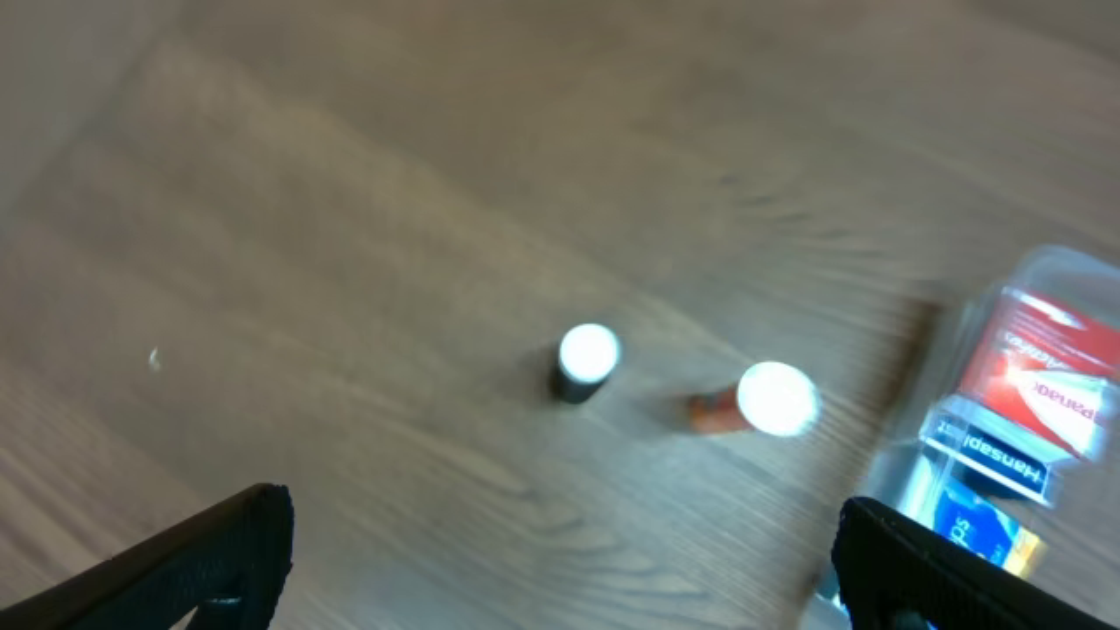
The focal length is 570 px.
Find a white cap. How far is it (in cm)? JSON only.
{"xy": [779, 401], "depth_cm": 27.2}
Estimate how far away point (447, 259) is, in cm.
43.2
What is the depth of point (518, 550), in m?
0.38
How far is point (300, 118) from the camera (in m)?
0.46
